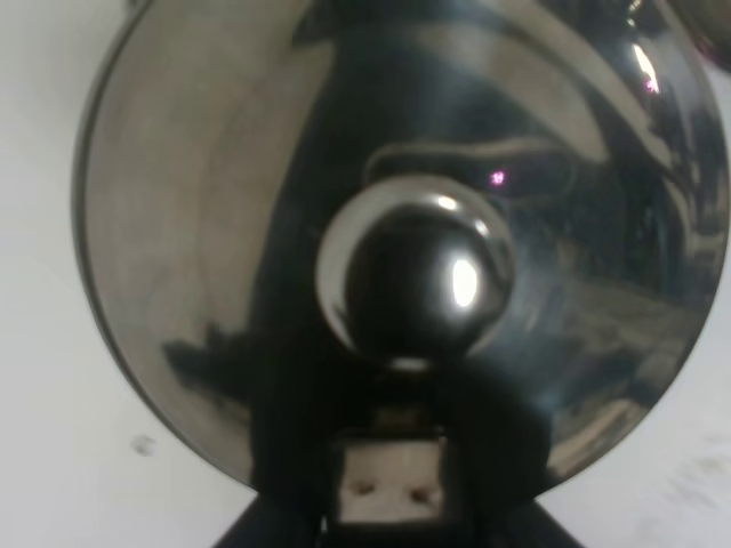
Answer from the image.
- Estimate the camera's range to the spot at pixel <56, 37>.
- roughly 26.9cm
